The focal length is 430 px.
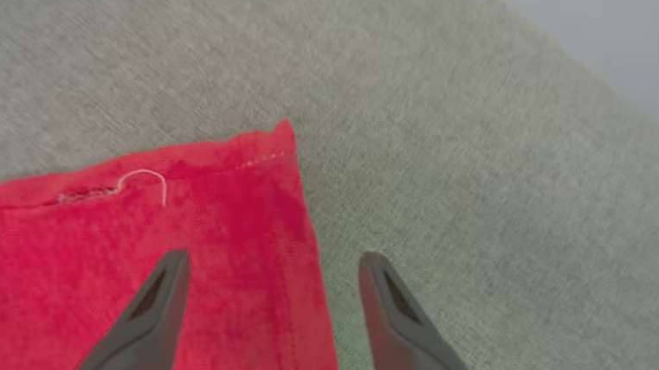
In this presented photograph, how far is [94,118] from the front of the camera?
15.2 cm

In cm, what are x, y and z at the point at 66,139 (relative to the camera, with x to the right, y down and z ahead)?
(-9.8, -1.7, 14.8)

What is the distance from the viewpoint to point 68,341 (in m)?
0.137

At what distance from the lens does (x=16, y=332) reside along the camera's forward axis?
0.439 feet

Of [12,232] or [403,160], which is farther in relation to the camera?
[403,160]

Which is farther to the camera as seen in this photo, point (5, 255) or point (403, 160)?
point (403, 160)

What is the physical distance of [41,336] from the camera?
136 millimetres

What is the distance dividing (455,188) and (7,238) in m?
0.172

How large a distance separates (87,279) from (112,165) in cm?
4.3

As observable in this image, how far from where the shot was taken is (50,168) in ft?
0.475

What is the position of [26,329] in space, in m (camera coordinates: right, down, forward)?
(-0.105, 0.051, 0.135)

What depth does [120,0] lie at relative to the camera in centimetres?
16.5

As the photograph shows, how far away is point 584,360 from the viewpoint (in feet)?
0.578

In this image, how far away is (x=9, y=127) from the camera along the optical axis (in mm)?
144

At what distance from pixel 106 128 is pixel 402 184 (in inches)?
4.60

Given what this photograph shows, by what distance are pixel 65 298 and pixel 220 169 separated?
7.3cm

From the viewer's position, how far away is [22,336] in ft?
0.439

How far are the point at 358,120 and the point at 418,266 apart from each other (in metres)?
0.062

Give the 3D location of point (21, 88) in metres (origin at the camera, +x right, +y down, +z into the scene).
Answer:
(-0.117, -0.037, 0.148)

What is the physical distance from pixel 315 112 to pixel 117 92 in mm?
78
